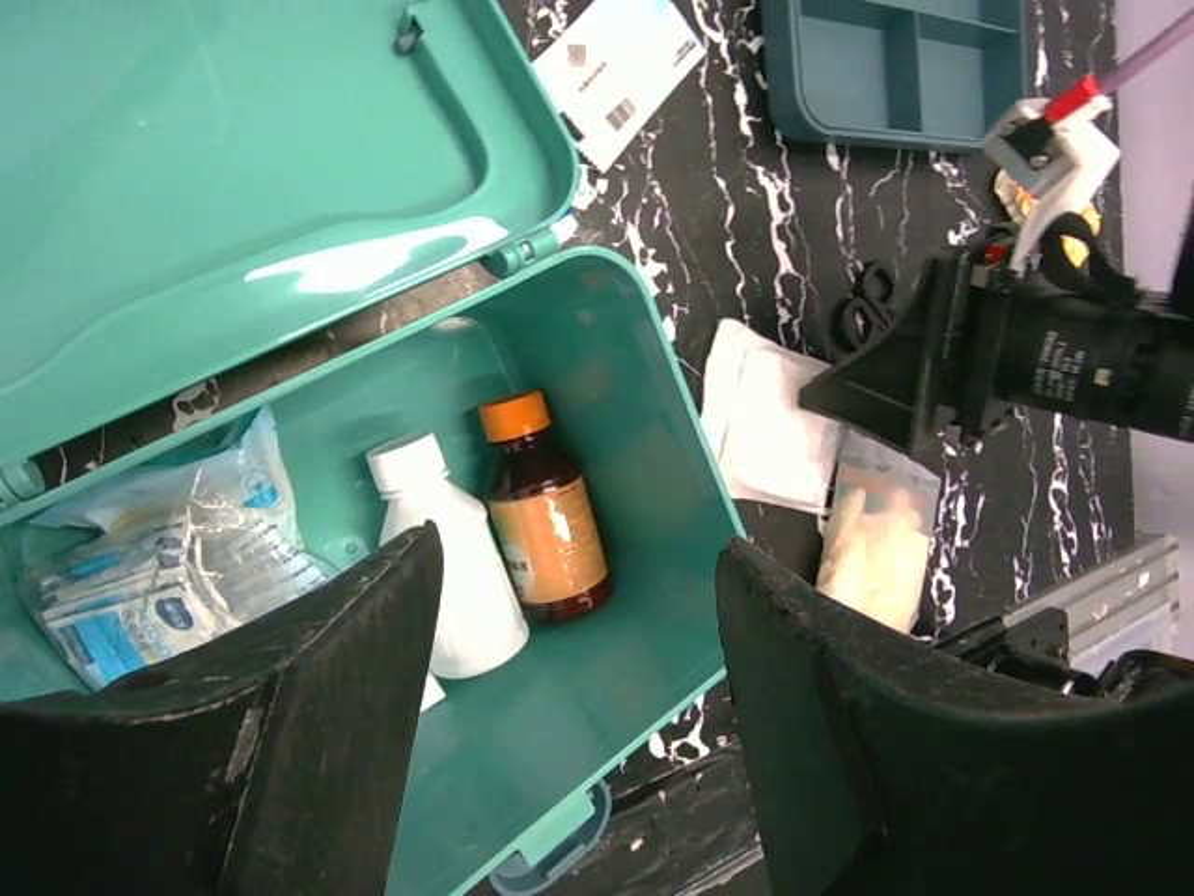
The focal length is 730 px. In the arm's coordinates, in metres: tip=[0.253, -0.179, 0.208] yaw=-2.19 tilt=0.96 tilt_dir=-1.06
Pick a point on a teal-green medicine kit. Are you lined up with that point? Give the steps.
Teal-green medicine kit: at (230, 176)
Where the gripper would land, going straight down: (353, 481)
Gap right in the picture ~ -0.053 m
Gap up in the picture ~ 0.097 m
Picture right, in the arm's axes = (cos(yaw), sin(yaw)) = (cos(-2.19), sin(-2.19)) = (-0.580, -0.814)
Picture up, in the arm's axes = (-sin(yaw), cos(yaw)) = (0.814, -0.580)
Move = gap right * picture right + gap up * picture up = -0.053 * (-0.580, -0.814) + 0.097 * (0.814, -0.580) = (0.110, -0.013) m
Goal = tip + move = (0.253, -0.179) + (0.110, -0.013) = (0.363, -0.192) m
Length of the move = sqrt(0.110**2 + (-0.013)**2) = 0.111 m
Lined up (within 0.02 m)? 0.111 >= 0.02, so no
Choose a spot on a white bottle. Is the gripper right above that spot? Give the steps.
White bottle: at (482, 630)
Where the gripper would land, going straight down: (353, 481)
Gap right in the picture ~ 0.041 m
Gap up in the picture ~ -0.059 m
Picture right, in the arm's axes = (cos(yaw), sin(yaw)) = (cos(-2.19), sin(-2.19)) = (-0.580, -0.814)
Picture up, in the arm's axes = (-sin(yaw), cos(yaw)) = (0.814, -0.580)
Move = gap right * picture right + gap up * picture up = 0.041 * (-0.580, -0.814) + (-0.059) * (0.814, -0.580) = (-0.072, 0.001) m
Goal = tip + move = (0.253, -0.179) + (-0.072, 0.001) = (0.181, -0.178) m
Length of the move = sqrt((-0.072)**2 + 0.001**2) = 0.072 m
Lined up (within 0.02 m)? 0.072 >= 0.02, so no
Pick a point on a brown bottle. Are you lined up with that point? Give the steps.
Brown bottle: at (541, 512)
Where the gripper would land, going straight down: (353, 481)
Gap right in the picture ~ 0.068 m
Gap up in the picture ~ -0.013 m
Picture right, in the arm's axes = (cos(yaw), sin(yaw)) = (cos(-2.19), sin(-2.19)) = (-0.580, -0.814)
Picture up, in the arm's axes = (-sin(yaw), cos(yaw)) = (0.814, -0.580)
Move = gap right * picture right + gap up * picture up = 0.068 * (-0.580, -0.814) + (-0.013) * (0.814, -0.580) = (-0.050, -0.048) m
Goal = tip + move = (0.253, -0.179) + (-0.050, -0.048) = (0.203, -0.227) m
Length of the move = sqrt((-0.050)**2 + (-0.048)**2) = 0.069 m
Lined up (within 0.02 m)? 0.069 >= 0.02, so no
